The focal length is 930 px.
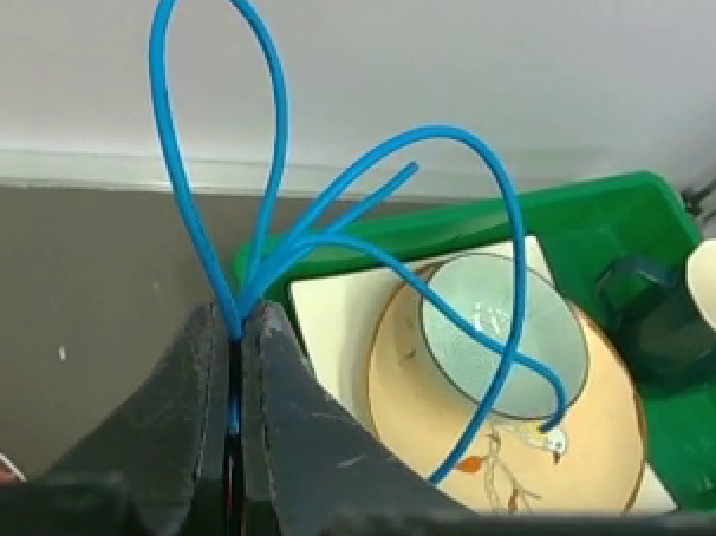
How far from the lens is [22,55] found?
529mm

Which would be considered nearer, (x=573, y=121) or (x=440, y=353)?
(x=440, y=353)

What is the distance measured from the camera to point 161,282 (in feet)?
1.955

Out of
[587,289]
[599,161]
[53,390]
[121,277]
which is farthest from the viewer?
[599,161]

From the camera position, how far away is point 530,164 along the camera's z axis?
779 millimetres

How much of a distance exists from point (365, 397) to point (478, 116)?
0.239 metres

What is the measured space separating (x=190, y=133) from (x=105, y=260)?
0.371 ft

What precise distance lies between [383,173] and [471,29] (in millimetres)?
155

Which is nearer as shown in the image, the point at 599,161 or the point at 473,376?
the point at 473,376

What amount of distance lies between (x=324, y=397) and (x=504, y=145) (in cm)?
66.0

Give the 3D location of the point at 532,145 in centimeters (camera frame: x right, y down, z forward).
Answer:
(13.7, -9.9, 75.3)

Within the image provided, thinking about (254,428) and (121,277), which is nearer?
(254,428)

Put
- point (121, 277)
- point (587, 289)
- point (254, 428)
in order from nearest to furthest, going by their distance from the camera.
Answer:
1. point (254, 428)
2. point (121, 277)
3. point (587, 289)

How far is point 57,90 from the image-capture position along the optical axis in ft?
1.854

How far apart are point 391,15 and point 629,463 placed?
12.80 inches

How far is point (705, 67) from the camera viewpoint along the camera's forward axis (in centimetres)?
70.7

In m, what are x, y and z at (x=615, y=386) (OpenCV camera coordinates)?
(0.170, 0.078, 0.654)

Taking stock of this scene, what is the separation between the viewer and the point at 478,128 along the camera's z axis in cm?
71.3

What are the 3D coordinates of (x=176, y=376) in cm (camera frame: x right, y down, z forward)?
(-2.1, 1.3, 10.7)

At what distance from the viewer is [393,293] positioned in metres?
0.621

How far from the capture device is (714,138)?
2.637 feet

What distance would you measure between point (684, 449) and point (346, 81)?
357mm

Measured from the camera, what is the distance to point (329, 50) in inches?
23.31
